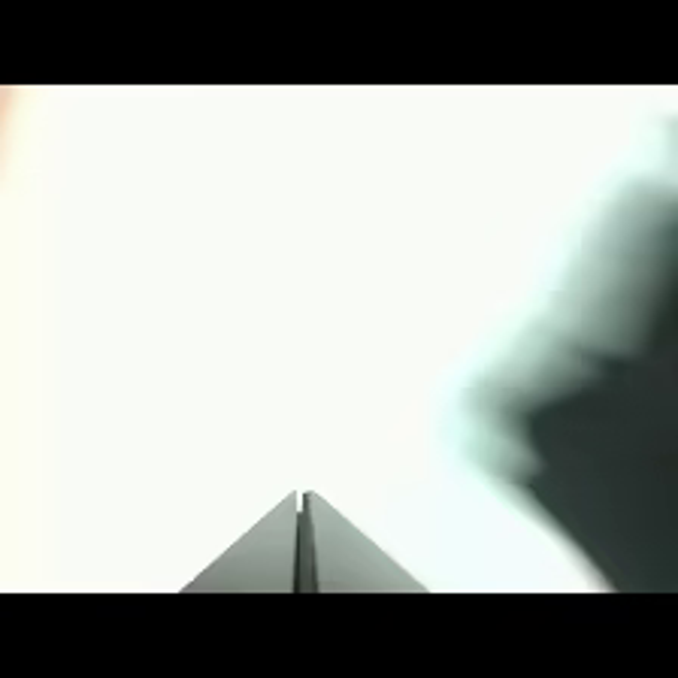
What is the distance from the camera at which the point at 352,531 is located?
16.2cm

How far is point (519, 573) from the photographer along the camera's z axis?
427 mm

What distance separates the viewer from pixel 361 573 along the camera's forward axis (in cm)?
13.8

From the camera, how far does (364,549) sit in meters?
0.151

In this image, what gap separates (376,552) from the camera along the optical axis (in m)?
0.150

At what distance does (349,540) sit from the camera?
0.157 meters

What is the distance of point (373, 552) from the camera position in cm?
15.0

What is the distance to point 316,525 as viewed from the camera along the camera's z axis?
0.167m
